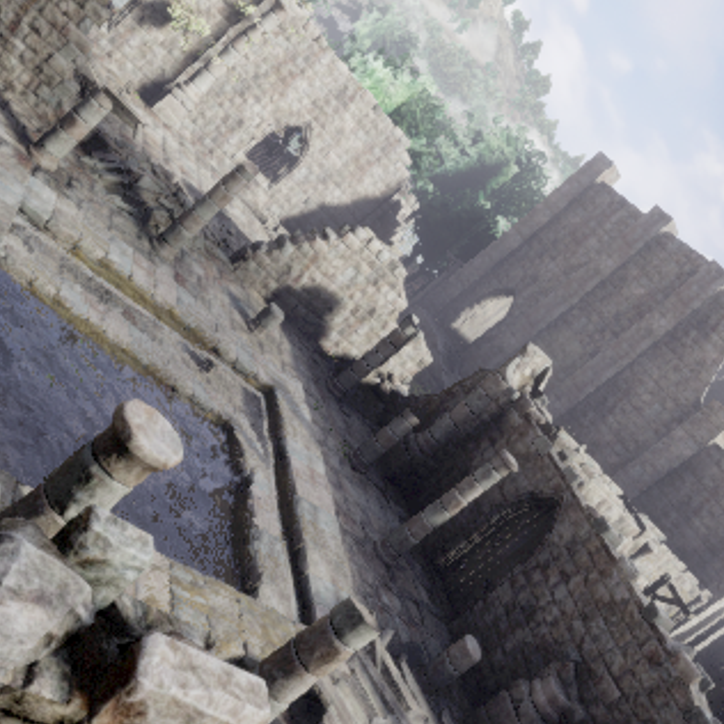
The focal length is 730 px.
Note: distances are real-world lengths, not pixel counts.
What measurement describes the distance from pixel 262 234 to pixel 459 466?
13768 mm

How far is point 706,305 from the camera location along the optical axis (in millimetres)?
30664

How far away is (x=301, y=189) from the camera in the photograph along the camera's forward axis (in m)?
32.7

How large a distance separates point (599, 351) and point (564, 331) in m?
2.13

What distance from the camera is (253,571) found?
14.0 meters

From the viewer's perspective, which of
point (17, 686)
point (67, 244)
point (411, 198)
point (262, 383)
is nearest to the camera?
point (17, 686)

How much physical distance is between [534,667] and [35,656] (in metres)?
15.7

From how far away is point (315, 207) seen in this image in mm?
33346

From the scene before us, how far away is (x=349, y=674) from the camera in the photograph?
1304cm

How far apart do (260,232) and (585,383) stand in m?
15.6

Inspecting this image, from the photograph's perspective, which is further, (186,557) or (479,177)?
(479,177)

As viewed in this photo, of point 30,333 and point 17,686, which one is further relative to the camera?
point 30,333

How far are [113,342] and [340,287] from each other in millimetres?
10403

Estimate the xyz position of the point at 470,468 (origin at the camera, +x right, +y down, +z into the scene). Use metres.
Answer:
(3.26, 3.07, 21.22)

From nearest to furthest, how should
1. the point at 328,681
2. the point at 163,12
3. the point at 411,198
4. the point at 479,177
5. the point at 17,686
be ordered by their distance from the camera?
the point at 17,686
the point at 328,681
the point at 163,12
the point at 411,198
the point at 479,177

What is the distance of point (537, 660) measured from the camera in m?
16.5

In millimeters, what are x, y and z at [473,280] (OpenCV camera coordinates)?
(6002, -4353, 38091)

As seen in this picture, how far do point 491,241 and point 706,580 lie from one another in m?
22.2

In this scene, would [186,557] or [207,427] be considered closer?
[186,557]

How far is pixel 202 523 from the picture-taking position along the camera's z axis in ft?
45.4

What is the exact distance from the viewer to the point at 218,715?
3.01 m

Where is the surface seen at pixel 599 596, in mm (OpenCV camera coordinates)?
(5486, 5354, 16404)

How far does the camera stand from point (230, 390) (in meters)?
18.4
